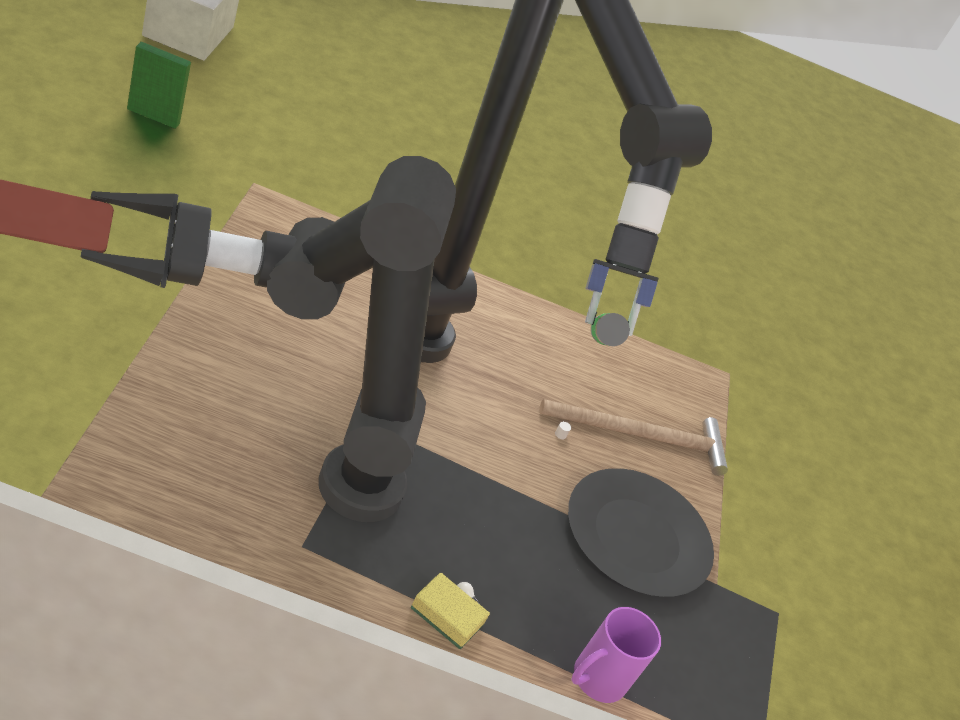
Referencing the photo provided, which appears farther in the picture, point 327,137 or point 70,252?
point 327,137

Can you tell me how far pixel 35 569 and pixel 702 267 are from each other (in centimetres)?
339.3

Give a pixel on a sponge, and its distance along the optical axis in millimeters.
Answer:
(450, 610), 1575 millimeters

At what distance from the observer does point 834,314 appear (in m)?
4.250

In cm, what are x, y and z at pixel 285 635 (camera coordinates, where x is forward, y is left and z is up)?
(103.7, 17.1, -24.2)

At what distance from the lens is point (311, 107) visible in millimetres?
4108

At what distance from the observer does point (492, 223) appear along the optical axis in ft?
13.011

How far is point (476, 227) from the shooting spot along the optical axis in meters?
1.798

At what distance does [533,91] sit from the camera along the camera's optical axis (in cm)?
469.6

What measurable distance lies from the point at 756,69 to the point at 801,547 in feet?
9.586

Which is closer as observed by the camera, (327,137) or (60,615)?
(60,615)

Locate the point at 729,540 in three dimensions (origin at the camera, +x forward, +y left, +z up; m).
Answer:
(3.262, -0.688, -0.498)

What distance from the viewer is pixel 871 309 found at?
4.355 meters

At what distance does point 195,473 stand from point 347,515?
0.716ft

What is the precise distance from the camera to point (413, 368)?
4.993ft

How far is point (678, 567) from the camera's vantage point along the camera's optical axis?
1.798 meters

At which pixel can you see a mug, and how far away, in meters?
[610, 664], 1.537 meters

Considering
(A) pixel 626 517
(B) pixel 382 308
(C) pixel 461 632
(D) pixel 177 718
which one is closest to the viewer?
(D) pixel 177 718

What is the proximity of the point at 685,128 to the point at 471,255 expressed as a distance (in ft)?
1.499
